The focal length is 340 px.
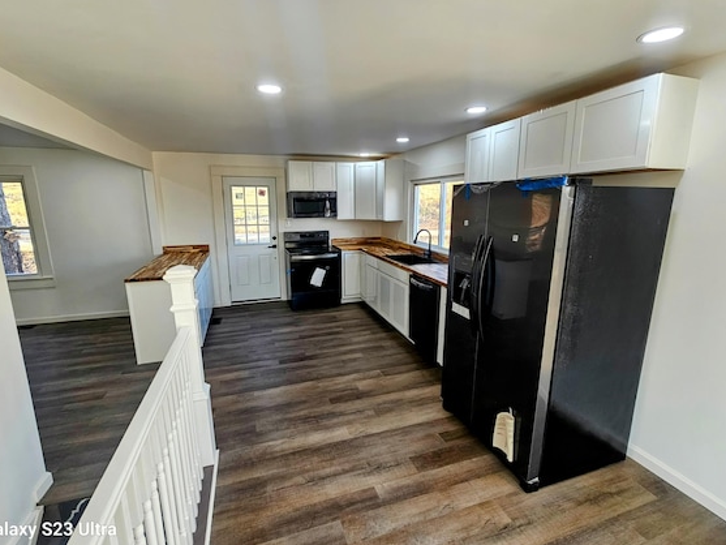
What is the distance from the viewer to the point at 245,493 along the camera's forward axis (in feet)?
6.36

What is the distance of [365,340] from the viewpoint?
156 inches

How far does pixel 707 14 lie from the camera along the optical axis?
1304 mm

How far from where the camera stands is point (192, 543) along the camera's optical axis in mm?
1520

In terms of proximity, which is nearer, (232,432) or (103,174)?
(232,432)

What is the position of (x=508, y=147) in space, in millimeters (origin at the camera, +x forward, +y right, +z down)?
(2556, 1096, -939)

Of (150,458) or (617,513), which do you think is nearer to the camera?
(150,458)

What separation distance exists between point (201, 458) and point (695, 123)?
3.24 metres

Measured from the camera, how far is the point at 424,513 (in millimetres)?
1840

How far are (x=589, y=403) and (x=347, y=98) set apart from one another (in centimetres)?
245

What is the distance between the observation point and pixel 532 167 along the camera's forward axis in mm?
2358

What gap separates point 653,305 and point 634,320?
18 centimetres

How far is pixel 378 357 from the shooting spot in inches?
140

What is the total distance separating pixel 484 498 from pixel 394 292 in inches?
93.5

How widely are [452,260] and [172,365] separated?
1.89 metres

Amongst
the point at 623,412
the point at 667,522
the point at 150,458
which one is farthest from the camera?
the point at 623,412

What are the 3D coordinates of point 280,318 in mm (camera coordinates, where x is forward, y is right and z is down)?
(4685, -1136, 633)

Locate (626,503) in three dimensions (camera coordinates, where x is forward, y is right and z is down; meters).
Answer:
(1.91, 1.44, 1.27)

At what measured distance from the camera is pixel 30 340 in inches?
157

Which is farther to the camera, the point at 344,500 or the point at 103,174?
the point at 103,174

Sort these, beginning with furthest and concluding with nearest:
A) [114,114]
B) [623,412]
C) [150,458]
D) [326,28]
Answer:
[114,114] > [623,412] > [326,28] > [150,458]

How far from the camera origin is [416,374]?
3228 mm

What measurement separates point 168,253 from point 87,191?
124cm
